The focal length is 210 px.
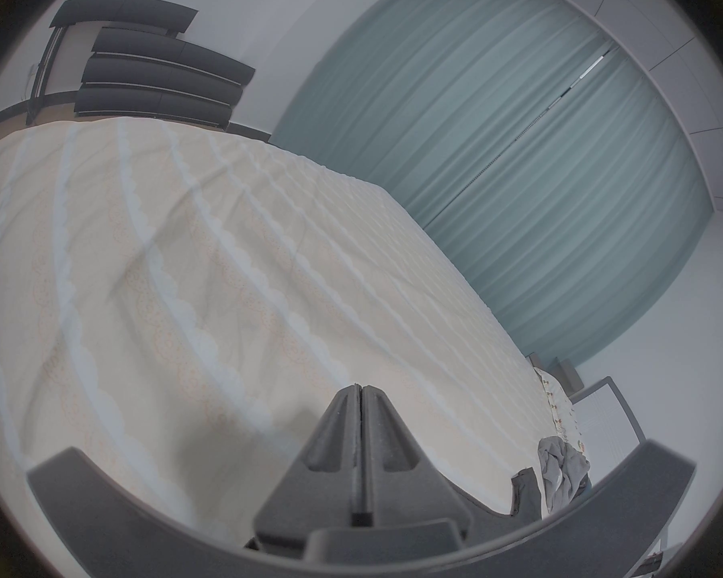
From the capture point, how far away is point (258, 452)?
0.344ft

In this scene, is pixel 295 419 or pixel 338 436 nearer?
pixel 338 436

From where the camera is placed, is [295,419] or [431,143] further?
[431,143]

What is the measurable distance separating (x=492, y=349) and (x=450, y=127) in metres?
1.295

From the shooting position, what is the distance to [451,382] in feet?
0.999

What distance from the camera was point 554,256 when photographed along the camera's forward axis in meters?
1.012

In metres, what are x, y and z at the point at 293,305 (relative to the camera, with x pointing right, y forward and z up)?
(-0.067, 0.200, -0.016)

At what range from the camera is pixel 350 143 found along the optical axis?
1.361 meters

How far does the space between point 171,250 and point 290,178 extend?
0.310 m

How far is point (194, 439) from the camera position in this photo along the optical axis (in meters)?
0.084

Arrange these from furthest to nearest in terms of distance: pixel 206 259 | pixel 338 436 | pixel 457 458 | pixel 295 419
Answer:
pixel 457 458
pixel 206 259
pixel 295 419
pixel 338 436

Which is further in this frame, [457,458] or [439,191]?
[439,191]

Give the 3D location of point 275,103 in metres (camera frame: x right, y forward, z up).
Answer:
(-0.769, 1.381, 1.653)

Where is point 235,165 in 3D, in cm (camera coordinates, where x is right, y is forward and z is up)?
(-20.8, 28.0, 20.3)

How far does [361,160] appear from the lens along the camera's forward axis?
1.364m

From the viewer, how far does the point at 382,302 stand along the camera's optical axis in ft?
1.047

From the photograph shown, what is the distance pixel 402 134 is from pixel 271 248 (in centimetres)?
142.3

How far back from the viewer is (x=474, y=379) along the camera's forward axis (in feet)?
1.219

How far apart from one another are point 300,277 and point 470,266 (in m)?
1.276

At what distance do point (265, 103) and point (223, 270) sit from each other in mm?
2106

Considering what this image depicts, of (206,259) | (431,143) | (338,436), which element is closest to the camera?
(338,436)

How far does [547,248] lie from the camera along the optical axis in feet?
3.338

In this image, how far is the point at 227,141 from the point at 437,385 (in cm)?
55.8
